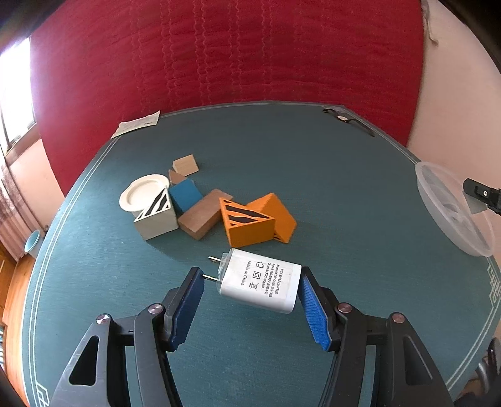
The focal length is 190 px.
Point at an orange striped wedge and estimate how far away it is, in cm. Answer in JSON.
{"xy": [247, 224], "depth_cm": 15.9}
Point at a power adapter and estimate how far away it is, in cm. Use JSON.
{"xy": [258, 283], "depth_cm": 10.1}
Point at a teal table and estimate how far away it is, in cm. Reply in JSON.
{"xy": [359, 194], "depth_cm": 23.0}
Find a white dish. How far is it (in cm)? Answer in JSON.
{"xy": [142, 193], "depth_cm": 20.5}
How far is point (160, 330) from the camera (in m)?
0.07
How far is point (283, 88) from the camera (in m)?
0.52
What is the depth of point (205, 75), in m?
0.46
